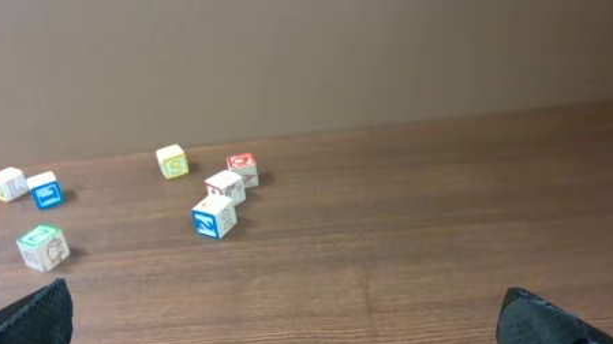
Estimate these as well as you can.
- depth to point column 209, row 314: 35 centimetres.
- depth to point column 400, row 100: 64 centimetres.
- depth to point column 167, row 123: 62 centimetres.
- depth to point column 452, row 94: 64 centimetres.
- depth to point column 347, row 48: 59 centimetres.
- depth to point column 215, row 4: 55 centimetres.
